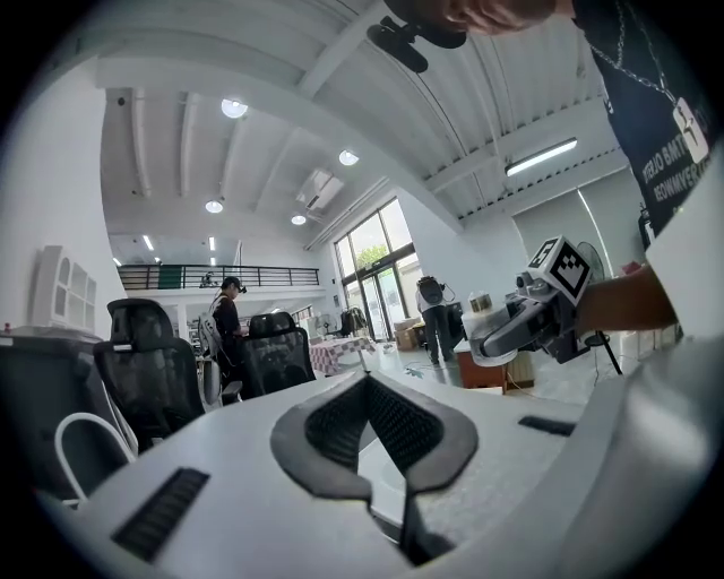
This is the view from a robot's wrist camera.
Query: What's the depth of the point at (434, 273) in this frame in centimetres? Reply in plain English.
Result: That's 412 cm.
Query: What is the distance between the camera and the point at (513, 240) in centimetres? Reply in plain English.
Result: Estimated at 290 cm.
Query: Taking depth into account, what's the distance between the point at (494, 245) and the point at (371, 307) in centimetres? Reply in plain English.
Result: roughly 422 cm
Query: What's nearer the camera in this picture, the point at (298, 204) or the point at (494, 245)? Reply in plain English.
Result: The point at (494, 245) is the nearer one.
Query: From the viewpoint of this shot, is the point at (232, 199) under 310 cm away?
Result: no
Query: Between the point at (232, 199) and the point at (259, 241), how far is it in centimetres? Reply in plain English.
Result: About 192 cm.
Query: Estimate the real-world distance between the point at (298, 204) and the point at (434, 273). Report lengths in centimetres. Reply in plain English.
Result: Just about 567 cm.
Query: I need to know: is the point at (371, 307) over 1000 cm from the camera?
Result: no
